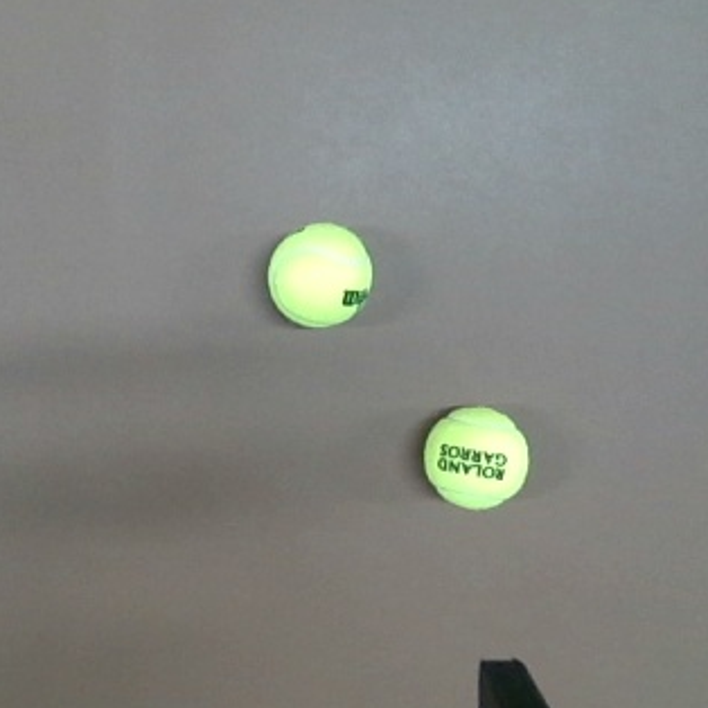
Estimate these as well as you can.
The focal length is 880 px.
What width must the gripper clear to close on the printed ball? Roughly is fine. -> The printed ball is approximately 3 inches in width.
